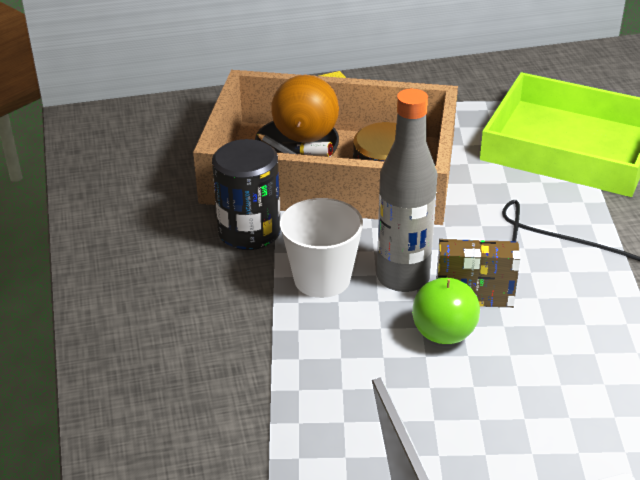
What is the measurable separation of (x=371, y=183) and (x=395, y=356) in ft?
0.789

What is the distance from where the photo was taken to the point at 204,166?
4.189 ft

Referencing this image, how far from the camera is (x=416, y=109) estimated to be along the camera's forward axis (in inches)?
41.45

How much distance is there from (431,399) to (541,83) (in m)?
0.582

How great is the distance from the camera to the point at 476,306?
108.9 centimetres

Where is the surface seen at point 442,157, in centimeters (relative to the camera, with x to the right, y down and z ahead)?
(14.4, -9.7, 125.3)

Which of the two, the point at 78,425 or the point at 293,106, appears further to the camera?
the point at 293,106

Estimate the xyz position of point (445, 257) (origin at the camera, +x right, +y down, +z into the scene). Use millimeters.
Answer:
(131, 18, 1121)

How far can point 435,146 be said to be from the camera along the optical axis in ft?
4.600

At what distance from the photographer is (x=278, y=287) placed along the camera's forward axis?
1188 mm

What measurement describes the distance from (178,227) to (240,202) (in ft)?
0.395

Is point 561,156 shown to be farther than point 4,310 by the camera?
No

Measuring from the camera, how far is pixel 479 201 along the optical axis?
1311 millimetres

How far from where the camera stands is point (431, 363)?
1093 millimetres

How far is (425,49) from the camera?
1785 mm

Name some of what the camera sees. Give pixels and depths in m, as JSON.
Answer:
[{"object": "can", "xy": [247, 194], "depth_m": 1.186}, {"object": "bottle", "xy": [407, 200], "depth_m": 1.103}]

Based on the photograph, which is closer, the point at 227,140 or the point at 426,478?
the point at 426,478

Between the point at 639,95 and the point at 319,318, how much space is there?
64.5 cm
